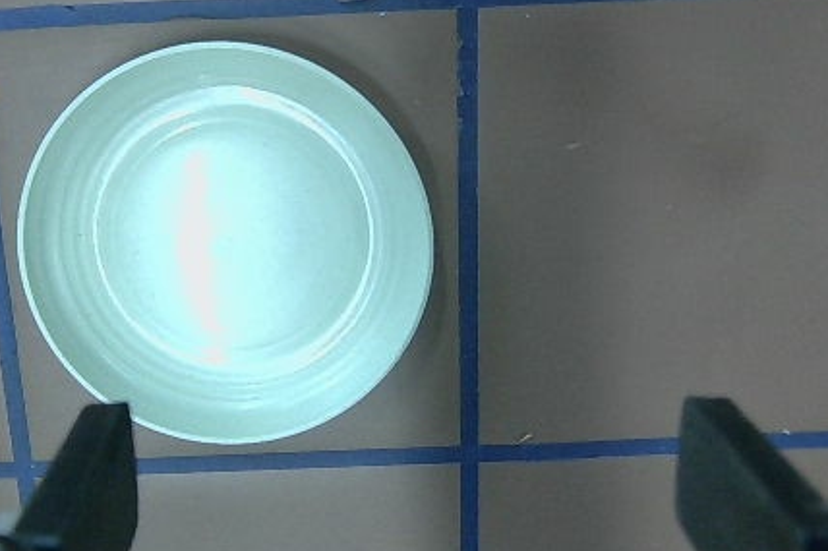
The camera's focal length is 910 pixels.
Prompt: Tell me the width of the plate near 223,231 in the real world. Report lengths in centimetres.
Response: 19.7 cm

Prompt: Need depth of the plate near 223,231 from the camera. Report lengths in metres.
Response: 0.446 m

